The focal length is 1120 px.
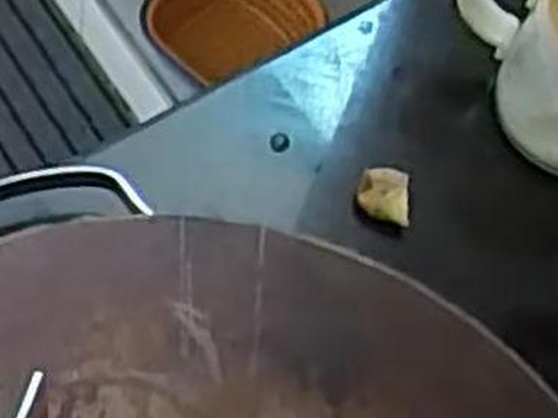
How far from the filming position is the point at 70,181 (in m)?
0.475

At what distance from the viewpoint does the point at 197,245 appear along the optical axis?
1.473ft

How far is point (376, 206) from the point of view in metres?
0.509

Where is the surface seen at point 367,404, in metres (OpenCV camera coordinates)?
(0.034, 0.075, 0.433)

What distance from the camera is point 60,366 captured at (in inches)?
16.48

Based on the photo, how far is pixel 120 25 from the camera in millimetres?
1380

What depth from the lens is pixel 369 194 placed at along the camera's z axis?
510mm

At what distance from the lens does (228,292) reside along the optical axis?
0.445 m

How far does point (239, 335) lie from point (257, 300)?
16mm

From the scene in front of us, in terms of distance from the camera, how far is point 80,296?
1.424 ft

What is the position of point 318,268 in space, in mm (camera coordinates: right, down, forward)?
(15, 24, 455)

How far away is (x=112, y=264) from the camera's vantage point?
441 mm

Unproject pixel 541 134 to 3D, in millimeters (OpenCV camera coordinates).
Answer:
(119, -34, 536)
